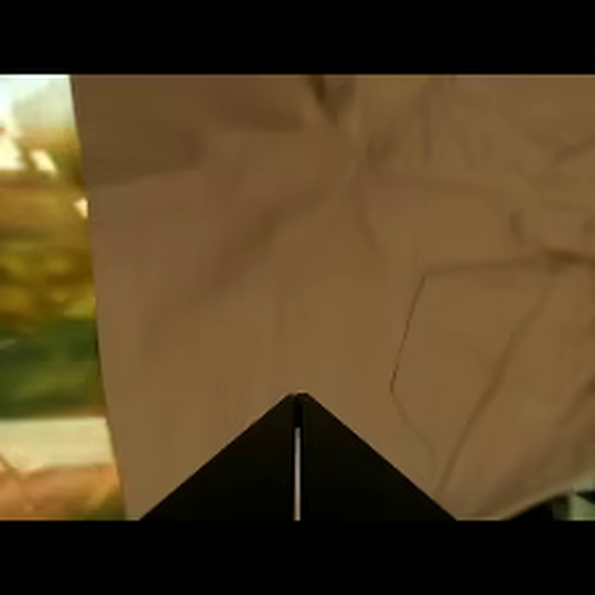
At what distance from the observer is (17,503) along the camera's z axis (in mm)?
307
